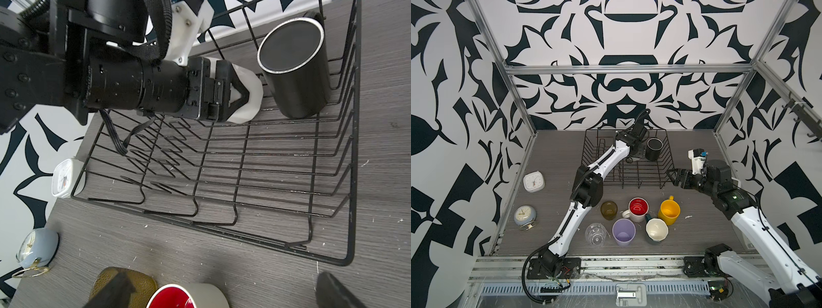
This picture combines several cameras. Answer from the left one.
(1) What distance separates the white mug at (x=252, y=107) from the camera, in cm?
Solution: 34.0 centimetres.
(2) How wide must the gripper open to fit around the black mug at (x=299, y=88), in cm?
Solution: 7.9 centimetres.
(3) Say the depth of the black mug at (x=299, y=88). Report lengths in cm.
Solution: 28.0 centimetres.
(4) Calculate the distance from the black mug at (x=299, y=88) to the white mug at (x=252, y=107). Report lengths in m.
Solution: 0.080 metres.
